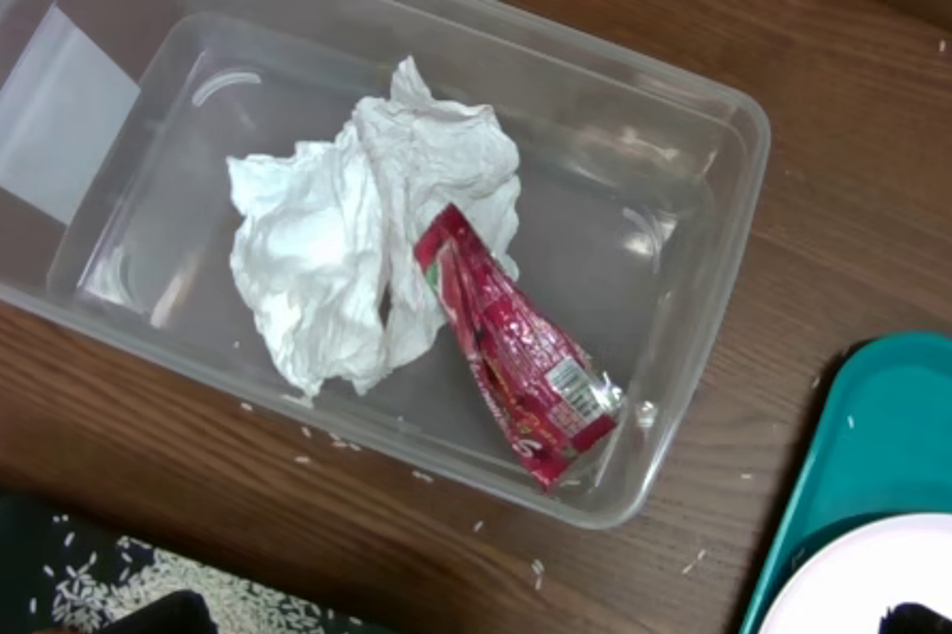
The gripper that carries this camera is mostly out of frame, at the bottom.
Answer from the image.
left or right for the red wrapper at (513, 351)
left

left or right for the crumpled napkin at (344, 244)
left

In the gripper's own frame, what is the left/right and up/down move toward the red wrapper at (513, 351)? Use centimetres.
left by 1.7 and down by 6.0

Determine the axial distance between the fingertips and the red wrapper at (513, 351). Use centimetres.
23.7

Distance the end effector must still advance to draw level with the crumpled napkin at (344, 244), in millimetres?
274

